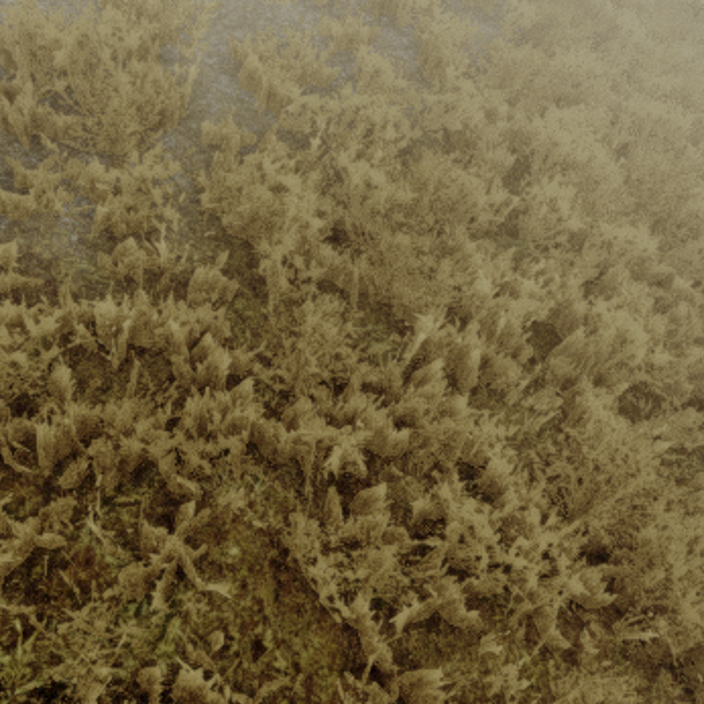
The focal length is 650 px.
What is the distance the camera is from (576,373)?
13.9 ft

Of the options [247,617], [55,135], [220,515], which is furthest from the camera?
[55,135]

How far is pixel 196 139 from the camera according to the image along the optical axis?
470cm

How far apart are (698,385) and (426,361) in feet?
6.67

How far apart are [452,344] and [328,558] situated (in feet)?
5.02

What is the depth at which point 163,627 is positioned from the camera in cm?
316

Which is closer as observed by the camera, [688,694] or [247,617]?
[247,617]

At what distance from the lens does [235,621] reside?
10.6ft

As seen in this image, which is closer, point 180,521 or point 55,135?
point 180,521

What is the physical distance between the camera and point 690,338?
471 centimetres

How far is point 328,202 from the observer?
14.8ft

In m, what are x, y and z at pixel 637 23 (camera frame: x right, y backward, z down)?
(3.39, -6.98, -3.89)

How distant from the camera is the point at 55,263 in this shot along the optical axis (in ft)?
12.9

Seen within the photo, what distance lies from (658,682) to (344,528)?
6.03ft

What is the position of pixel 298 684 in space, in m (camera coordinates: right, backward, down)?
(-0.21, -3.05, 1.39)

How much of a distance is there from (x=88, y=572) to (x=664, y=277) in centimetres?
457

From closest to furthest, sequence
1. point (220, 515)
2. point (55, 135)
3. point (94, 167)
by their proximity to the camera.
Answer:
point (220, 515) → point (94, 167) → point (55, 135)

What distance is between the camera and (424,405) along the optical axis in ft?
12.3

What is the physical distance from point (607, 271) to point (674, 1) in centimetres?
546

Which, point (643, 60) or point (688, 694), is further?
point (643, 60)

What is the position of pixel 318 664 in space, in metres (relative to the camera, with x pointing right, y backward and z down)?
(-0.13, -3.22, 1.38)

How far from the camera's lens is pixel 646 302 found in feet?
15.4

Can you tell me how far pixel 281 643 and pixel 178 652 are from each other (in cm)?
45
